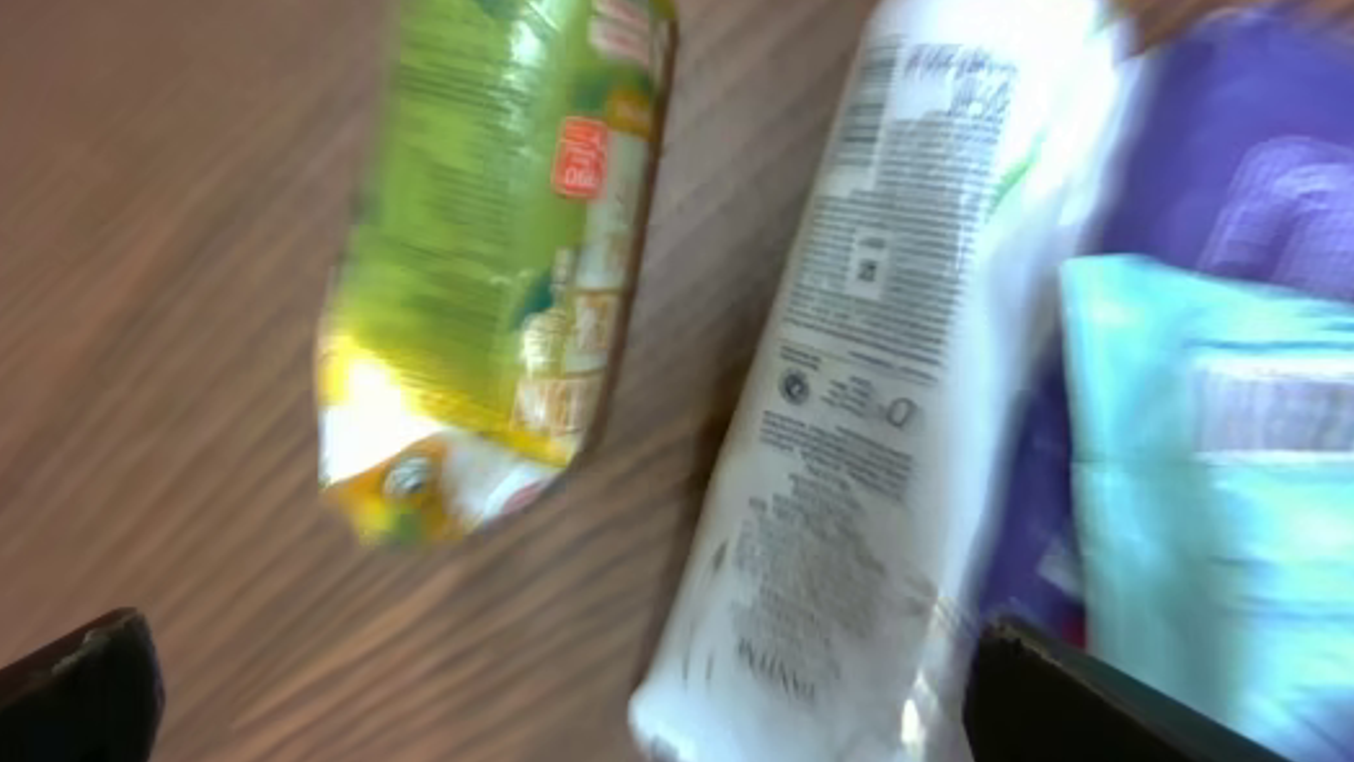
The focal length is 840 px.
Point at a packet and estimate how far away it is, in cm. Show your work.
Location: (471, 331)
Opposite edges: (361, 197), (636, 259)
Apparent size = √((636 − 361)² + (259 − 197)²) = 282 px
Physical size ≈ 6.3 cm
Distance = focal length × physical size ÷ apparent size = 840 × 6.3 ÷ 282 = 18.8 cm
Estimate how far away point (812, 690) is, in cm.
17.8
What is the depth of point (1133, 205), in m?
0.15
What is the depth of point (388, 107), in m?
0.18
